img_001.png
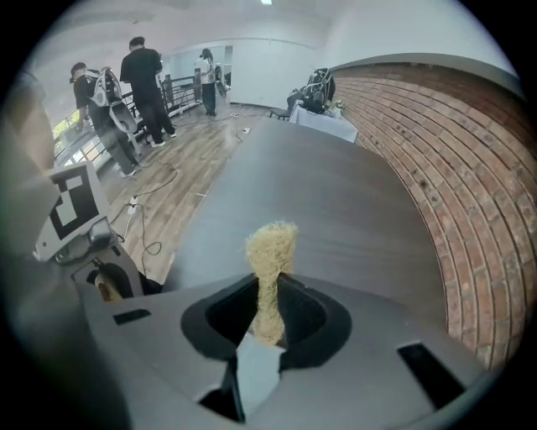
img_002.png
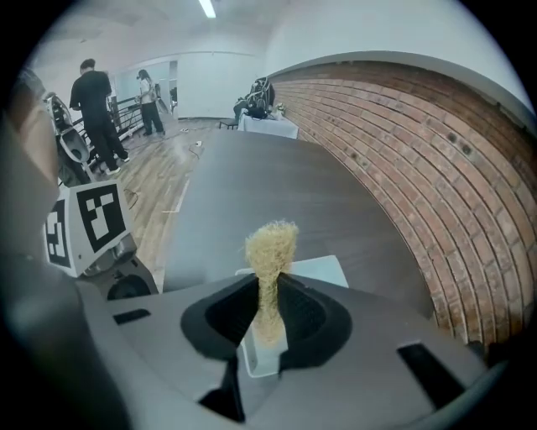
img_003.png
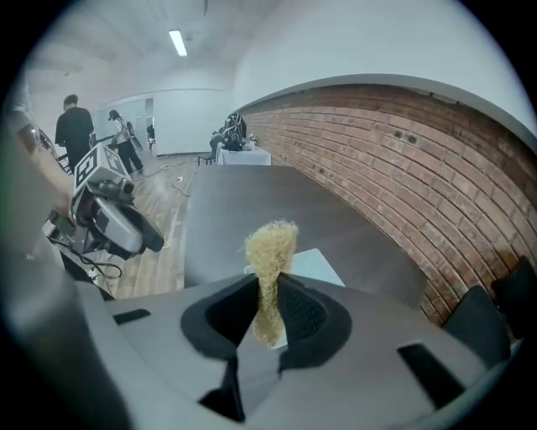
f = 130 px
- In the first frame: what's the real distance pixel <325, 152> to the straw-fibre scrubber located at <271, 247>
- I get 48.6 cm.
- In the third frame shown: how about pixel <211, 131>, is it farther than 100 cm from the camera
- Yes.
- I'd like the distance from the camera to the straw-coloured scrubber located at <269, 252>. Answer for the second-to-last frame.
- Close to 10.4 cm.
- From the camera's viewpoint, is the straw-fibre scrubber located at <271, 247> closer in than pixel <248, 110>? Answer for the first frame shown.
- Yes.
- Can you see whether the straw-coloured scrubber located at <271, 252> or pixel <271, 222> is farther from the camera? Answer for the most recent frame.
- Pixel <271, 222> is further.
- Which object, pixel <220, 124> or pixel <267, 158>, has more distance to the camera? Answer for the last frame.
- I think pixel <220, 124>.
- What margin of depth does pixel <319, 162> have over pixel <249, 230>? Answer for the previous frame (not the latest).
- Roughly 33.7 cm.
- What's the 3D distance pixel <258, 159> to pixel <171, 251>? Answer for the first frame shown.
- 99.2 cm or so.
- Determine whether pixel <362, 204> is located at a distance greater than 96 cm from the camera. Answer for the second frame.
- No.
